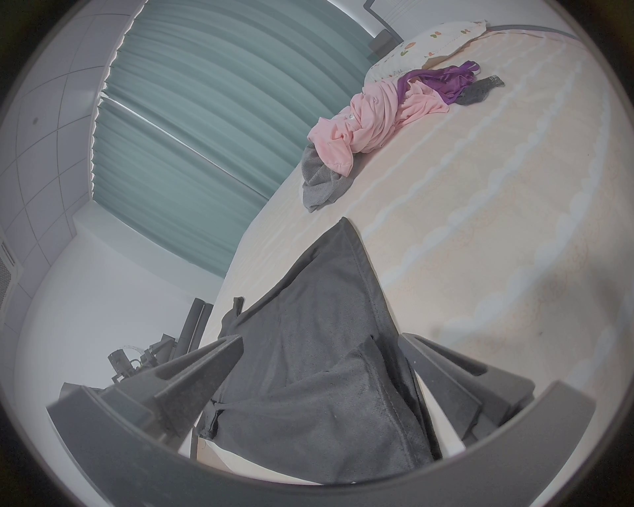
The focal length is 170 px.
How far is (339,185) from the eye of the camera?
314mm

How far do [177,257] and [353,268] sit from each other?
9.308 feet

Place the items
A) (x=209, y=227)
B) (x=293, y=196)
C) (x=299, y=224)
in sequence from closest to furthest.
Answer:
(x=299, y=224)
(x=293, y=196)
(x=209, y=227)

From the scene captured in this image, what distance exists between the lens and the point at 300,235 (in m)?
0.388

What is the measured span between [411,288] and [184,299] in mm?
2760

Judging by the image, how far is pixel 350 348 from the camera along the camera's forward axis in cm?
14.7

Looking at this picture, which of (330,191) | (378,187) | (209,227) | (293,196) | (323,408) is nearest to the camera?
(323,408)

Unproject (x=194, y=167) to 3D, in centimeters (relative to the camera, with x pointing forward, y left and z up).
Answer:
(135.3, 120.6, 84.7)

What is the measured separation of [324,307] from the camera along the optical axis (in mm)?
205

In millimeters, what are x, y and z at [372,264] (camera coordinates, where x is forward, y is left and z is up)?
(184, -62, -12)

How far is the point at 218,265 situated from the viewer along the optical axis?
237.1cm

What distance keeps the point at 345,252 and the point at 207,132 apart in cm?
170.5

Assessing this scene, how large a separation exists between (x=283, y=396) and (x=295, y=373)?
35 mm

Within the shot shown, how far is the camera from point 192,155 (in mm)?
1269

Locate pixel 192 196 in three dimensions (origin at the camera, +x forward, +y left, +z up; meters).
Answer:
(1.571, 1.366, 0.629)

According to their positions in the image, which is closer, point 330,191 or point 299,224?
point 330,191

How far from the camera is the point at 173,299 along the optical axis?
6.162ft

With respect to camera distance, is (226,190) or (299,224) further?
(226,190)

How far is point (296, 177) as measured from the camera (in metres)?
0.874

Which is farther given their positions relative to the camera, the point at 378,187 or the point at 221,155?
the point at 221,155

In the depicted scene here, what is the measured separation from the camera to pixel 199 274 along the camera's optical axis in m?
2.295

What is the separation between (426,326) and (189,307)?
275.7 centimetres

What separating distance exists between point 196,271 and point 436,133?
9.617ft
